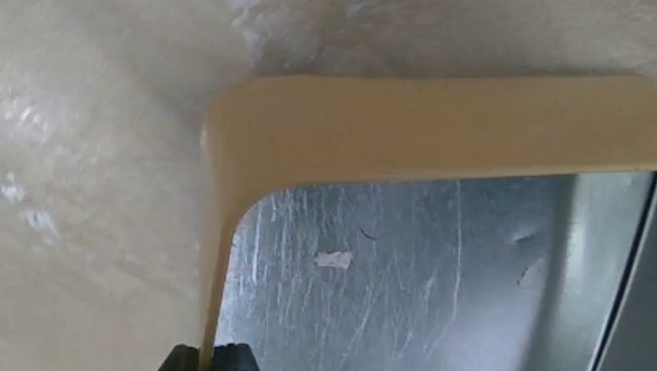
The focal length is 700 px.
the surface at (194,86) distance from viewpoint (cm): 17.9
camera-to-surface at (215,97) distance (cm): 17.8
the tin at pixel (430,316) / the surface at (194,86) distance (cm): 8.9
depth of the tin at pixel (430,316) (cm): 19.3
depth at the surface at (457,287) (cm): 19.0
